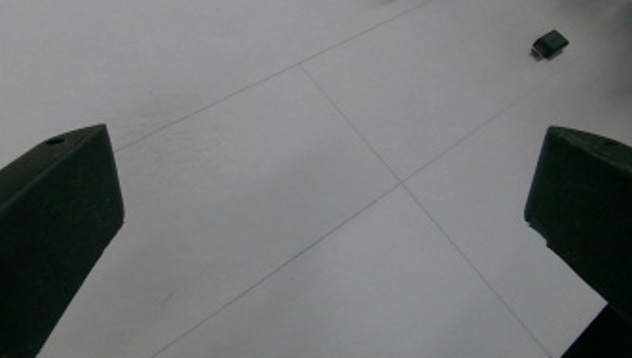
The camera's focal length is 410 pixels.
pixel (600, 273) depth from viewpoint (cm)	8
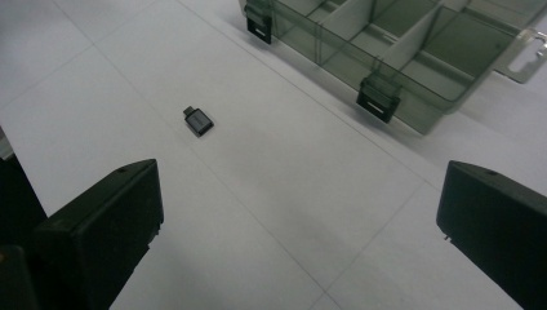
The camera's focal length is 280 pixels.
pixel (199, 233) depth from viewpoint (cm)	18
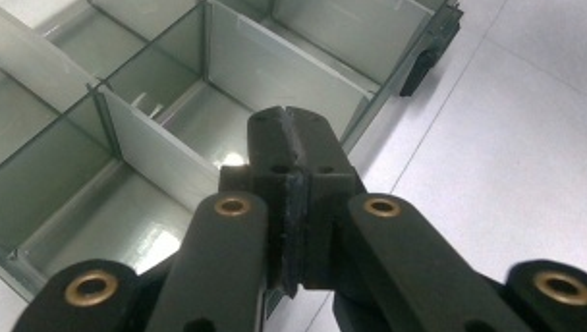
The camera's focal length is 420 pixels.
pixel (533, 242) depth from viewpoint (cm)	17
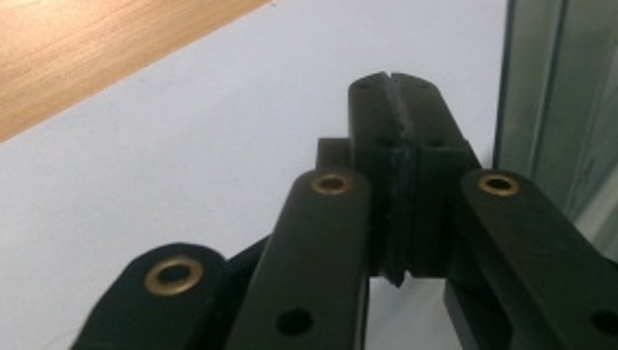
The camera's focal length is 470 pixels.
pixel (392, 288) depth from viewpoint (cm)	16
